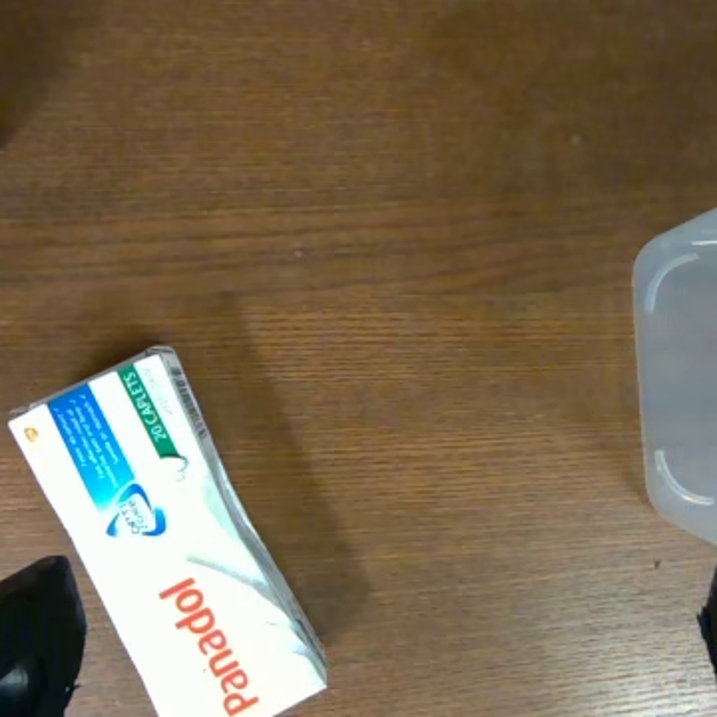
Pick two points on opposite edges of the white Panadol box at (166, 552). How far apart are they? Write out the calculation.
True span: about 4.7 cm
Endpoints: (98, 587), (244, 514)
Span in the image = sqrt((244 - 98)^2 + (587 - 514)^2) = 163 px
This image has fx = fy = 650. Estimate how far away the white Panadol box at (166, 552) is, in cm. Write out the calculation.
Depth = focal length * true span / span in the image = 650 * 4.7 / 163 = 18.7 cm
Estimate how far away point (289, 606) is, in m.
0.209
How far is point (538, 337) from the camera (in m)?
0.248
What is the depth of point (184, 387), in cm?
20.9
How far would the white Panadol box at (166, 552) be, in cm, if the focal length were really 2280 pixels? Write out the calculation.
Depth = focal length * true span / span in the image = 2280 * 4.7 / 163 = 65.7 cm
